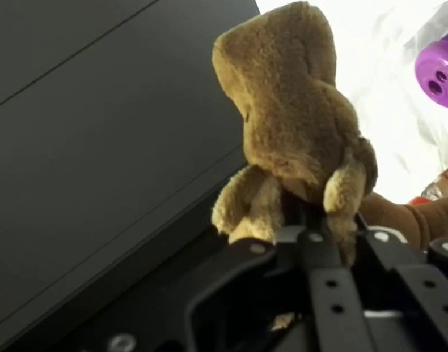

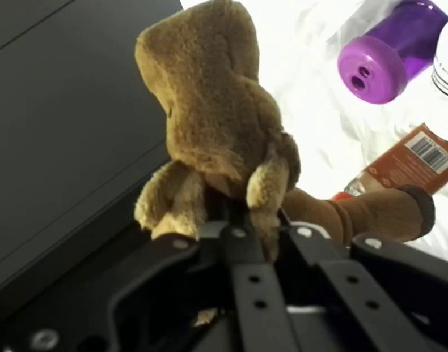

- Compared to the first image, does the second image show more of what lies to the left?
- No.
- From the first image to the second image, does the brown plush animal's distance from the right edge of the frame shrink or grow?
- Grow.
